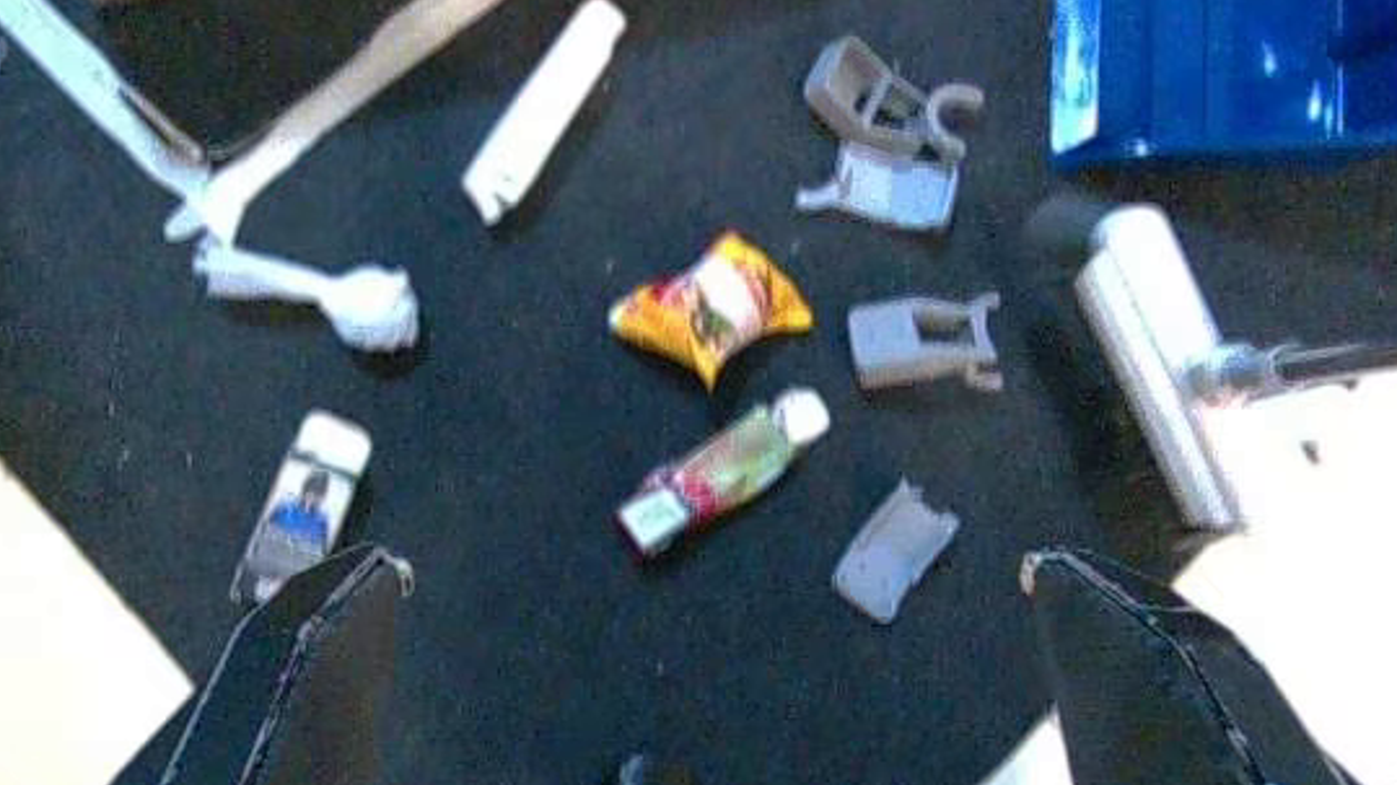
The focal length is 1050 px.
the small tube at column 721, row 475 len (inches) = 6.3
the small tube at column 721, row 475 - width (inches) = 1.9
distance from the yellow snack wrapper at column 708, row 307 to the white toothbrush-like stick at column 542, row 112 (inches) = 6.7
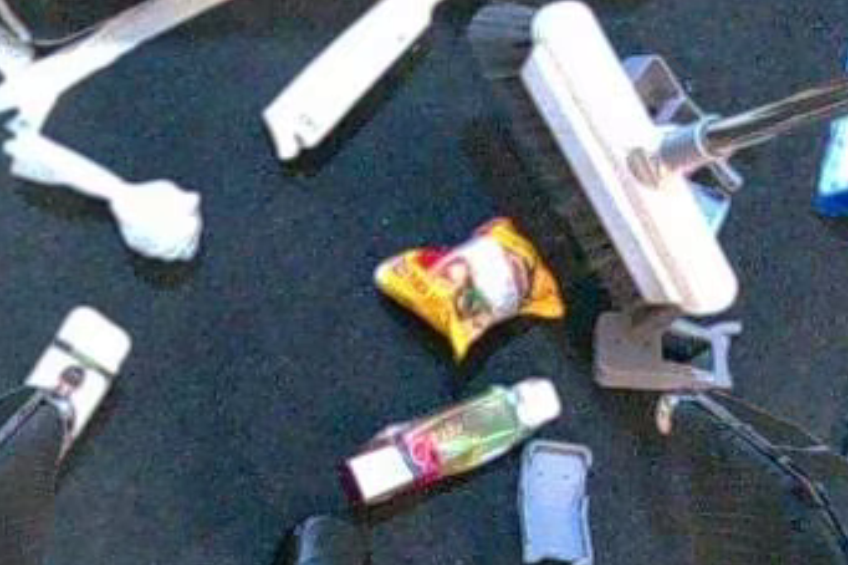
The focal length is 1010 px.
the small bottle at column 453, row 436 - width (inches) = 1.8
distance from the white bar at column 351, row 63 to the snack wrapper at column 468, row 277 (inches) = 6.6
